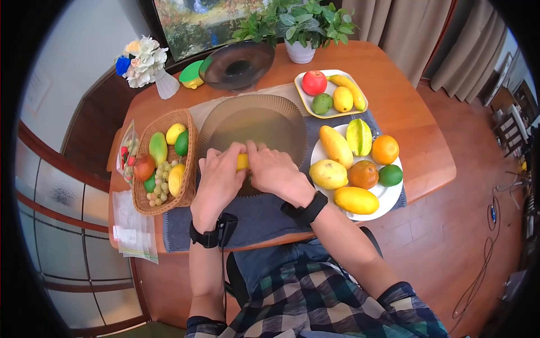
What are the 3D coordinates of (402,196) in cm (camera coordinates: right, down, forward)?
(32.7, 7.9, 38.0)

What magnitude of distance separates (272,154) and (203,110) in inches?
13.45

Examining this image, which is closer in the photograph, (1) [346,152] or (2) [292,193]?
(2) [292,193]

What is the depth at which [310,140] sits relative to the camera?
47.0 cm

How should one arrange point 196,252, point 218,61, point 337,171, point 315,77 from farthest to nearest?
point 218,61
point 315,77
point 337,171
point 196,252

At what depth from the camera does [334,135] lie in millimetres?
375

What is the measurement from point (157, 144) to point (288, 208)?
1.373ft

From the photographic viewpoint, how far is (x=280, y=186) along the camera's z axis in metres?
0.279

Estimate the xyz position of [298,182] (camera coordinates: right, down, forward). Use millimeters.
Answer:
(29, 25, 283)

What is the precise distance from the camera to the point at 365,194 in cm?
32.7

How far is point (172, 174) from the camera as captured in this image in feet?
1.200

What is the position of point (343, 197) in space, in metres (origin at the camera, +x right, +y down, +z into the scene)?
(0.122, 0.059, 0.322)

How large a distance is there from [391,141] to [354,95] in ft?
0.585

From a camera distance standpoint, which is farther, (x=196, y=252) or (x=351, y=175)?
(x=351, y=175)

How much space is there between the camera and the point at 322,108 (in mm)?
435

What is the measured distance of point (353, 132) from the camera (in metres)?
0.395

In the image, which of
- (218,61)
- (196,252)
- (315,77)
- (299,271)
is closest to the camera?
(196,252)

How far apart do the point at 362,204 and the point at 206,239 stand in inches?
11.87

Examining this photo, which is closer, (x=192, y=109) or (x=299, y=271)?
(x=299, y=271)

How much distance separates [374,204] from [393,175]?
8.8cm

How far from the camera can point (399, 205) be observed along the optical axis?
373 mm

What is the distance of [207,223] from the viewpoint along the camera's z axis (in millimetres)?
251

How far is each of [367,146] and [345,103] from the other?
0.133m
